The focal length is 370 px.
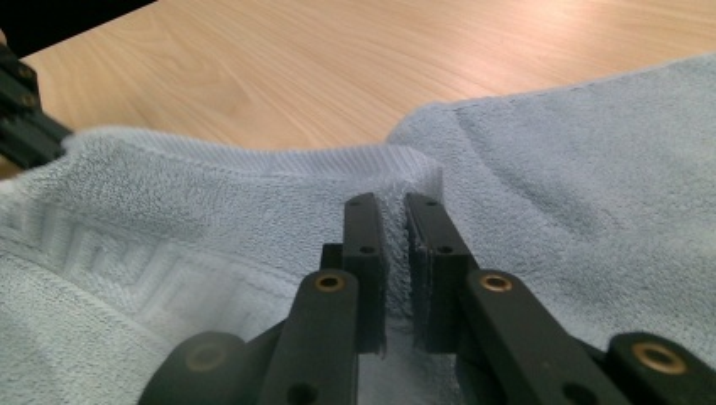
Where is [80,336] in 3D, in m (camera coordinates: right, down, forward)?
(-0.121, 0.059, 0.160)

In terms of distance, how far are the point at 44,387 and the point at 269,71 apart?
244 mm

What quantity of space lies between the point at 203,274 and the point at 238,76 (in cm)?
19.5

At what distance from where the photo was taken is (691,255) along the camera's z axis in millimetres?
136

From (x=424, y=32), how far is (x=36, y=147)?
10.65 inches

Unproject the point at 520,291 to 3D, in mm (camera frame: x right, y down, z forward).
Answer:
(31, 17, 68)

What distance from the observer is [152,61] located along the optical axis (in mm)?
349

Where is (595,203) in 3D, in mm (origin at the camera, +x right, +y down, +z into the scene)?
(109, 1, 167)

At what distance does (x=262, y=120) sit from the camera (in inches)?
10.21

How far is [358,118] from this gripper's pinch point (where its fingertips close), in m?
0.14

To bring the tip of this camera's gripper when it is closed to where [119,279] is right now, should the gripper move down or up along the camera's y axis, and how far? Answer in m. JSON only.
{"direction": "down", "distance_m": 0.030}

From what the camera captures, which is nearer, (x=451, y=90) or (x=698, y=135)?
(x=698, y=135)

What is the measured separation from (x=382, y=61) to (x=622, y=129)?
0.17 metres

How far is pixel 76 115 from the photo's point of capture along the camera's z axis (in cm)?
30.7

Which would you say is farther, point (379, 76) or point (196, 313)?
point (379, 76)

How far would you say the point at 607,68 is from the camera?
238 millimetres

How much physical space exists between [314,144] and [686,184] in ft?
0.64

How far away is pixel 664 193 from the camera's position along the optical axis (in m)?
0.17

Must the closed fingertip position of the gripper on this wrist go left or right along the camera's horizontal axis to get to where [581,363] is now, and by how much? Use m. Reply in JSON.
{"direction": "right", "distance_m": 0.022}

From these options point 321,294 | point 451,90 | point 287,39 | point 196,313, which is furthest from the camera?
point 287,39

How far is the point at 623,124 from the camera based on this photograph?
204 millimetres

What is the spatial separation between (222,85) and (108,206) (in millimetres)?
155

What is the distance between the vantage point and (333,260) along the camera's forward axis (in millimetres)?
87

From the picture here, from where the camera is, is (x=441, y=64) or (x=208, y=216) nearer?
(x=208, y=216)

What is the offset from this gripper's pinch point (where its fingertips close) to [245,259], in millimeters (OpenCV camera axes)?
(-59, 19, 53)

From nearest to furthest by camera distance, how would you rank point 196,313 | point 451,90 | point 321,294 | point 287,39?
1. point 321,294
2. point 196,313
3. point 451,90
4. point 287,39

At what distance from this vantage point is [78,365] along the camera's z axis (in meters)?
0.15
